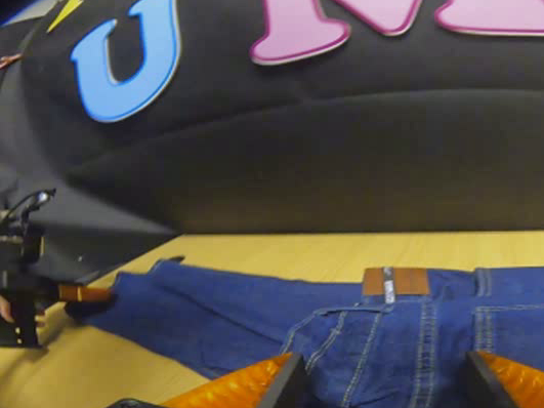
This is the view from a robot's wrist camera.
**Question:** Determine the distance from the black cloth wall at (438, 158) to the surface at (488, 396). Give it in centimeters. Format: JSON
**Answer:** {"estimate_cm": 31.0}

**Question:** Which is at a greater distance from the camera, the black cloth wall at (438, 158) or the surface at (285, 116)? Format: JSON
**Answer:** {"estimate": "surface at (285, 116)"}

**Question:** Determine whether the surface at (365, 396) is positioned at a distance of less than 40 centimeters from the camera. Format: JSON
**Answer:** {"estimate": true}

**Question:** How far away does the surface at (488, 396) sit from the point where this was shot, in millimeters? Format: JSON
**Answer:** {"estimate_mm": 74}

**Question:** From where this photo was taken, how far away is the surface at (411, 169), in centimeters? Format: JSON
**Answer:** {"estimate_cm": 35.0}

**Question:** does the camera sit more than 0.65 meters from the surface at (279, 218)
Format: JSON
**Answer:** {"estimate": false}

